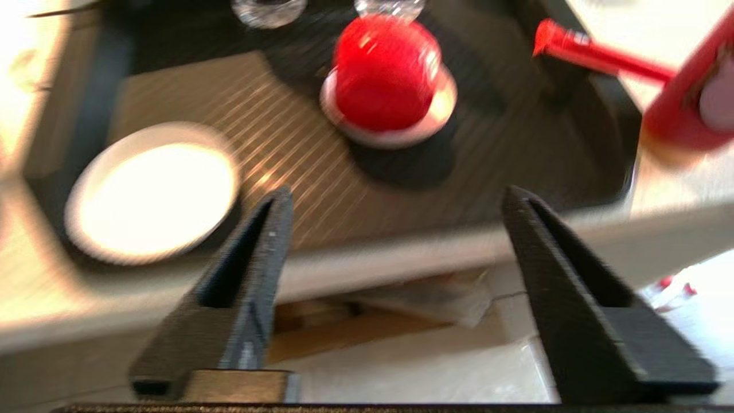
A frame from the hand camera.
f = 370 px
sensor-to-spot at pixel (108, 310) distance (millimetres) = 218
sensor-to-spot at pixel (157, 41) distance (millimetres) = 336
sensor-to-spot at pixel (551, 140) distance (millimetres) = 295
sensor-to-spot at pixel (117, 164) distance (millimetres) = 261
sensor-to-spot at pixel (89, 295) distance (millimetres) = 223
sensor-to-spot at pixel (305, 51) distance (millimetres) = 336
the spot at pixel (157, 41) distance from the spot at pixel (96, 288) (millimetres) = 232
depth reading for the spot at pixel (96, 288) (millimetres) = 226
